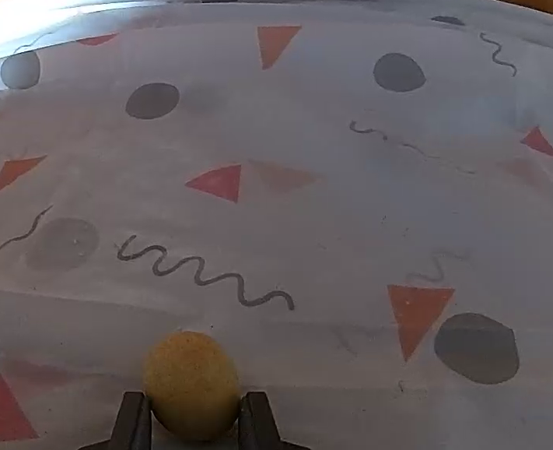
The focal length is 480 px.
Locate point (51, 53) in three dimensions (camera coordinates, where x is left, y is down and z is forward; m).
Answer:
(0.137, -0.113, 0.266)

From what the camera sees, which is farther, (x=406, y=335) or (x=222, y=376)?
(x=406, y=335)

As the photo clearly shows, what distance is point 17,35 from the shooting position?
0.352 metres

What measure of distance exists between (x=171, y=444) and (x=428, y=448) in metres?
0.070

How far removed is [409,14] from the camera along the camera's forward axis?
13.95 inches

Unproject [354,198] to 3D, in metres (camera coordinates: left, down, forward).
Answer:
(-0.032, -0.011, 0.192)

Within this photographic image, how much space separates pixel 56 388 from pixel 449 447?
0.114 m

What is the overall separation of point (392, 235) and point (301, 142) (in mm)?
68

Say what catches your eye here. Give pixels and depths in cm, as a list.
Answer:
- small yellow fruit [193,386]: 11.1 cm

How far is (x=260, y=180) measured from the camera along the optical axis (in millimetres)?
201

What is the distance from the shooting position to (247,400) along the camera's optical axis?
110 mm

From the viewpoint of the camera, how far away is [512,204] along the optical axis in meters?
0.195

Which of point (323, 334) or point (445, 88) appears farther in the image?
point (445, 88)

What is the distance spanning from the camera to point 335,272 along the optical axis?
16.2 centimetres

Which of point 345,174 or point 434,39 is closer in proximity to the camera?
point 345,174

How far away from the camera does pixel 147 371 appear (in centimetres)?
11.7

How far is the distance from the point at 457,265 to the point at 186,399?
0.108 m

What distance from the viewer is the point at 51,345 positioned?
136 mm
